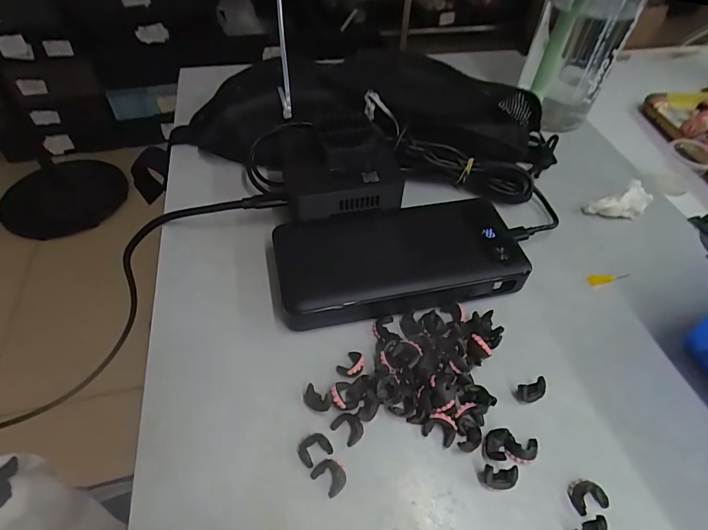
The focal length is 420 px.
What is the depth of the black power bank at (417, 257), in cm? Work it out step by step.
Endpoints: (278, 287), (525, 252)
Real span ≈ 16.4 cm
Span in the image = √((525 − 278)² + (287 − 252)²) = 249 px
Distance = focal length × real span / span in the image = 420 × 16.4 / 249 = 27.7 cm
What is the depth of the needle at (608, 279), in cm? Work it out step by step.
Endpoints: (587, 276), (629, 276)
Real span ≈ 2.9 cm
Span in the image = 629 − 587 = 42 px
Distance = focal length × real span / span in the image = 420 × 2.9 / 42 = 29.0 cm
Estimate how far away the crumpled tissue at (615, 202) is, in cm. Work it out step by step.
Endpoints: (584, 213), (641, 182)
Real span ≈ 5.0 cm
Span in the image = √((641 − 584)² + (213 − 182)²) = 65 px
Distance = focal length × real span / span in the image = 420 × 5.0 / 65 = 32.3 cm
